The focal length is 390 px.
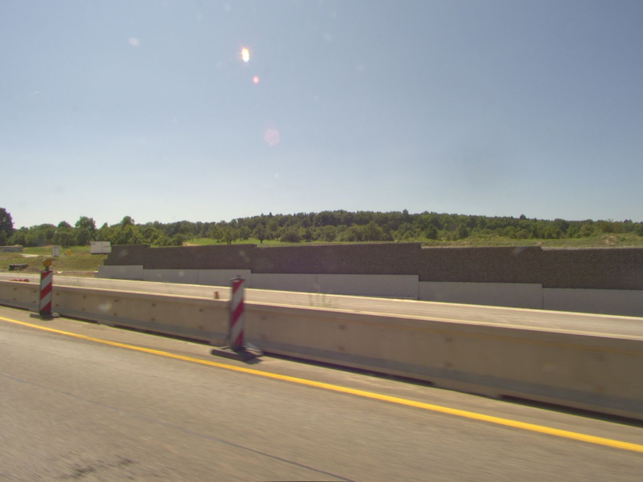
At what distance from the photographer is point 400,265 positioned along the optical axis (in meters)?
38.8

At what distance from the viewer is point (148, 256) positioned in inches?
2228

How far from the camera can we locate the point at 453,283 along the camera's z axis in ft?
118

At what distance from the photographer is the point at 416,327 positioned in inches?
740

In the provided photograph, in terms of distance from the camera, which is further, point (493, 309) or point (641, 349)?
point (493, 309)

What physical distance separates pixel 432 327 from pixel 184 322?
1382 cm

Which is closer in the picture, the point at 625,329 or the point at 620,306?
the point at 625,329

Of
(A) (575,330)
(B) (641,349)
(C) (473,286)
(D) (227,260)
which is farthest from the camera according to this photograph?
(D) (227,260)

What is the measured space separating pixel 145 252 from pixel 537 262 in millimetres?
49633

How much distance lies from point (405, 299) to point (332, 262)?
8.76 m

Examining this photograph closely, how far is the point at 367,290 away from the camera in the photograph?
39899 mm

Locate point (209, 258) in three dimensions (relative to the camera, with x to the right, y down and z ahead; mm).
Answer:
(-14607, 2154, 50736)

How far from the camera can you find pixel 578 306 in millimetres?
31596

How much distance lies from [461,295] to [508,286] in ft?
12.6

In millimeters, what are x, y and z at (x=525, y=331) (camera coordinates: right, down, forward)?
(9478, 4067, 18813)

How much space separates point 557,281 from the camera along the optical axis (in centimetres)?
3261

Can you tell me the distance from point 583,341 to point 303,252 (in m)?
30.2

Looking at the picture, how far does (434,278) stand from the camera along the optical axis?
37.2 meters

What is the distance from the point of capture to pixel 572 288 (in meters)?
32.1

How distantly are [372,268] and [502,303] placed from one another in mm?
12128

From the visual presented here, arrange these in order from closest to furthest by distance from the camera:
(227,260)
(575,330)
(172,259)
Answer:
(575,330), (227,260), (172,259)

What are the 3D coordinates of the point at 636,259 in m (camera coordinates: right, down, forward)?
(23.27, 1.36, 30.32)

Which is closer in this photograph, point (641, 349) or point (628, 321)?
point (641, 349)
